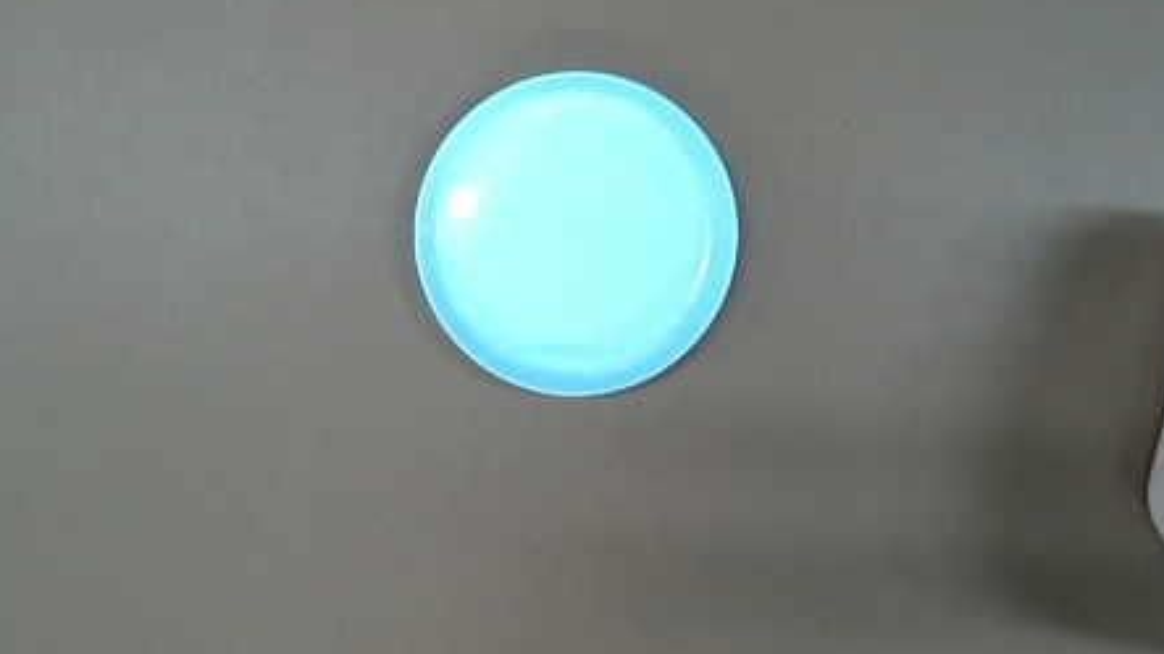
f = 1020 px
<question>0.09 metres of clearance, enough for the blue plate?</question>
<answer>No</answer>
